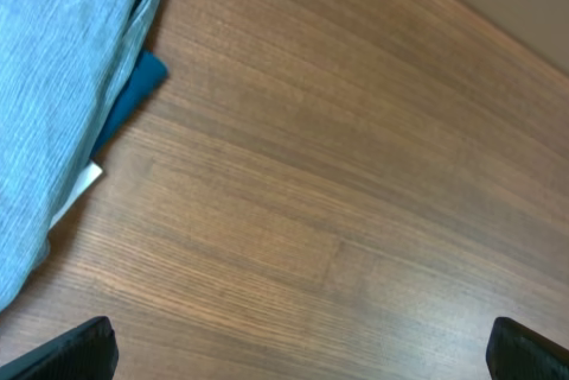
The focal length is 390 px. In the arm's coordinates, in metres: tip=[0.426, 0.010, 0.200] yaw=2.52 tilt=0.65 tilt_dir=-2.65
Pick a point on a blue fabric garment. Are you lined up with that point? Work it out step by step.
Blue fabric garment: at (34, 45)
Spot straight below the gripper: (214, 274)
Offset right in the picture ≈ -0.121 m
Offset up in the picture ≈ 0.145 m
Picture right, in the arm's axes = (cos(yaw), sin(yaw)) = (cos(2.52), sin(2.52)) = (-0.813, 0.582)
Picture up, in the arm's axes = (-sin(yaw), cos(yaw)) = (-0.582, -0.813)
Move = offset right * picture right + offset up * picture up = -0.121 * (-0.813, 0.582) + 0.145 * (-0.582, -0.813) = (0.014, -0.188) m
Target = tip + move = (0.426, 0.010) + (0.014, -0.188) = (0.440, -0.178) m
Distance to move = sqrt(0.014^2 + (-0.188)^2) = 0.189 m
Lined up (within 0.02 m)? 0.189 >= 0.02, so no
